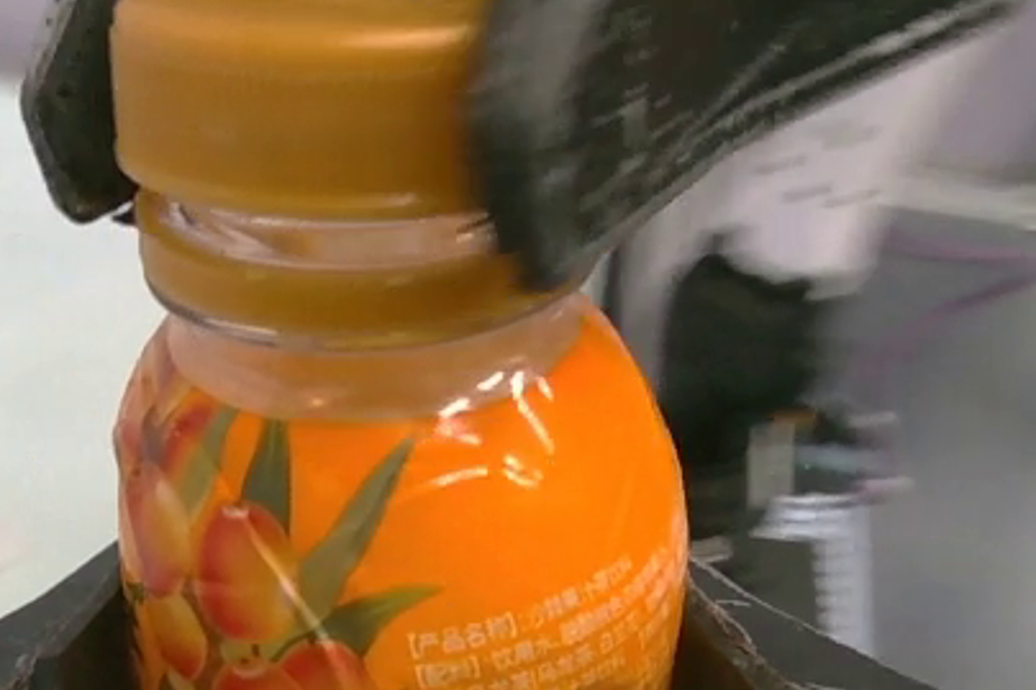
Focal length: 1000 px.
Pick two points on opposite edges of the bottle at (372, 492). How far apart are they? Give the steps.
Real size ≈ 5.7 cm
Edges: (122, 496), (681, 489)
Apparent size = √((681 - 122)² + (496 - 489)²) = 559 px
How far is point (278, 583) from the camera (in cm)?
8.7
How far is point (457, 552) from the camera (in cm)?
8.5
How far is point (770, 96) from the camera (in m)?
0.097
